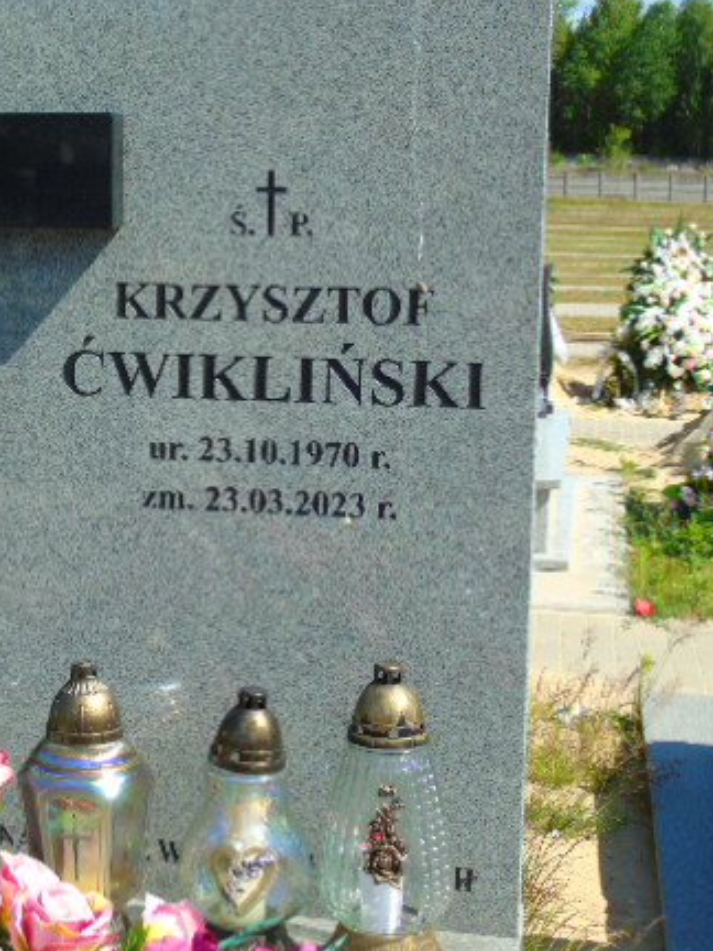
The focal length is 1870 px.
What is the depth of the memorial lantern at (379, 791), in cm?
194.8
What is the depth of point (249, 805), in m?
1.91
